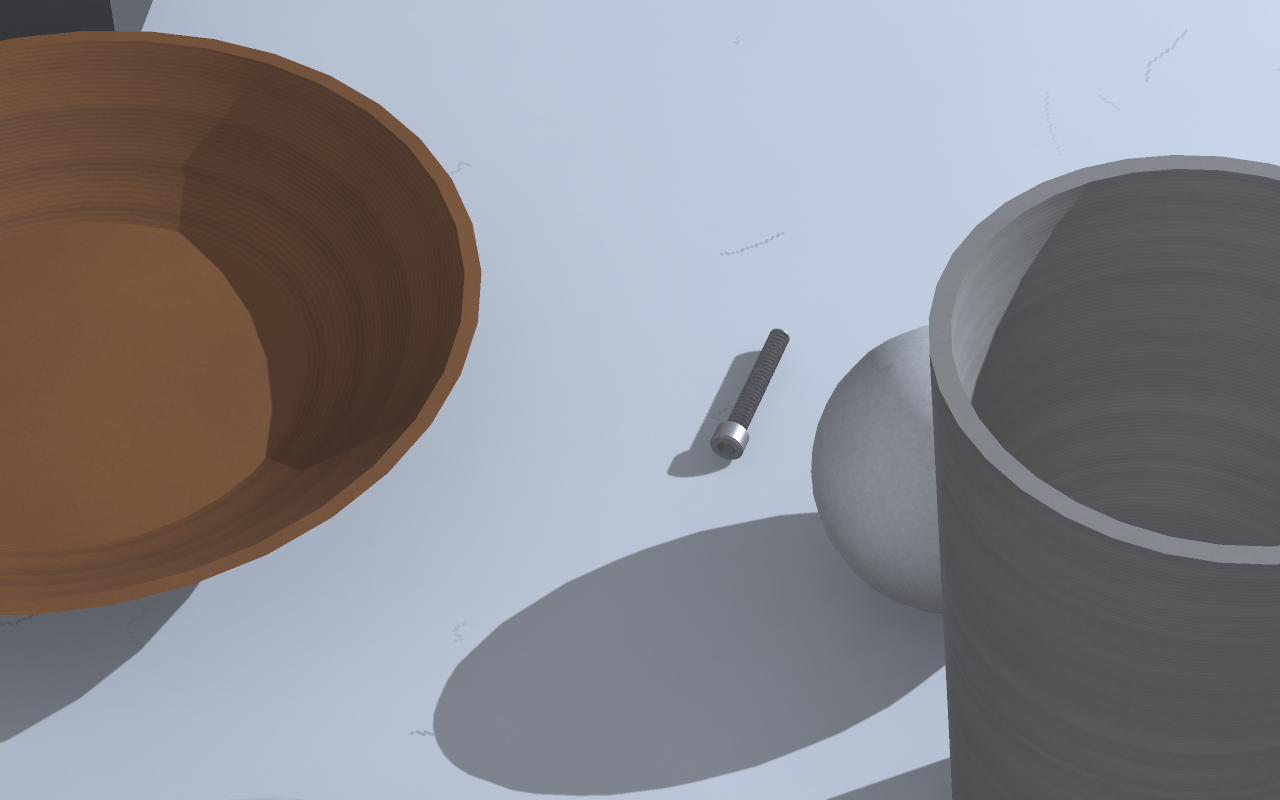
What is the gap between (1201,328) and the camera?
438 millimetres

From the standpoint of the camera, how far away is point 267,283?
22.10 inches

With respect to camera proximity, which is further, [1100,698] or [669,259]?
[669,259]

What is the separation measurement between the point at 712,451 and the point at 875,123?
0.097 metres

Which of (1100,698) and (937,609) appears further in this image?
(937,609)

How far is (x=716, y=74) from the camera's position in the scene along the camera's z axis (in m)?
0.611

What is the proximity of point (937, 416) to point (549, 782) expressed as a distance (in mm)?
119

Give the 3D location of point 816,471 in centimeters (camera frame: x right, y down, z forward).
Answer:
(2.9, 1.2, 49.4)

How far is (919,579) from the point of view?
48.4cm

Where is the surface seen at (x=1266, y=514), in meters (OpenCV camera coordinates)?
(0.095, 0.017, 0.453)

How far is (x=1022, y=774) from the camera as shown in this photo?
16.71 inches

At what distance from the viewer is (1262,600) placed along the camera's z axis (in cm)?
37.4

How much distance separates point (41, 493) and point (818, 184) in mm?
164

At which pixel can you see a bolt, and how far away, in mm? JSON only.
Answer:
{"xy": [749, 399], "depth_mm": 539}

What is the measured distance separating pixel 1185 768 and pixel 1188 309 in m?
0.070

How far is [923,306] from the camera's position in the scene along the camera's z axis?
0.563m

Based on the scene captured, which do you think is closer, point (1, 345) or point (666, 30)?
point (1, 345)

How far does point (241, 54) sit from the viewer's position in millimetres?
576
